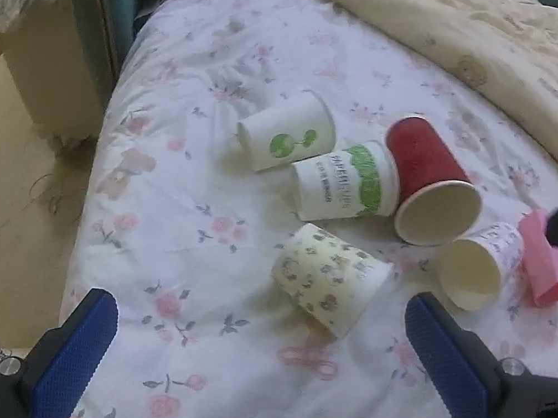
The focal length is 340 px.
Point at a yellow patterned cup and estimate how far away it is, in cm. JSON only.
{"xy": [327, 278], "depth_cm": 21.8}
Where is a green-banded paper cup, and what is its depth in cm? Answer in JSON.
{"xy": [341, 184], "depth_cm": 27.4}
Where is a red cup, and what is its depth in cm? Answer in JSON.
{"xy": [430, 182], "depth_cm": 26.3}
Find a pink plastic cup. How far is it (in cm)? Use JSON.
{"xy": [549, 265], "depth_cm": 24.6}
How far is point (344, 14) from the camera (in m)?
0.605
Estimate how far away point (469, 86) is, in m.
0.477
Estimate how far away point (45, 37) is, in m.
0.577
